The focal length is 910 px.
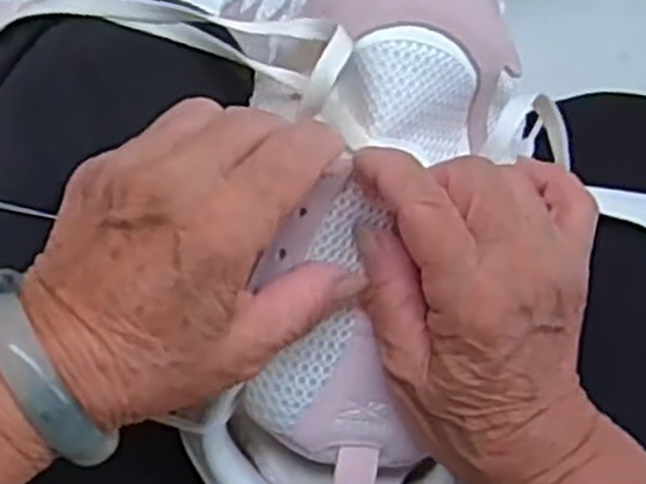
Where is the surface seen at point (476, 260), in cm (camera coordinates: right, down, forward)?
(5.1, 0.6, 29.7)

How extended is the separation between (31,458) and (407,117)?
0.583 feet

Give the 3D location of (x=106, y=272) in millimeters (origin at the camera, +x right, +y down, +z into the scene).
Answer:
(-63, 9, 269)

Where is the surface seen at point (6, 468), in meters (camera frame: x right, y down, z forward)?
(-0.090, 0.064, 0.261)

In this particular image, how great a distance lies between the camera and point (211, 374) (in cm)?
28.2

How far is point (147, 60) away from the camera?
0.369 metres

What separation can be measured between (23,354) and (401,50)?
171 mm

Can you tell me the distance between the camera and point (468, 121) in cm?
36.5

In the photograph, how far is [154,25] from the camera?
1.179 feet

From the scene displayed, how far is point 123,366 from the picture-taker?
0.265 m

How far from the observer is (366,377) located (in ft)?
1.092

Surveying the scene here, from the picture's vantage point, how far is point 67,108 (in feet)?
1.215

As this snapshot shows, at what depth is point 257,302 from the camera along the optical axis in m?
0.293

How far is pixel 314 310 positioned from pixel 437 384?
48 mm

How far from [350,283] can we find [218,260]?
2.60 inches

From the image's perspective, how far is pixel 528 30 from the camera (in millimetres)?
824
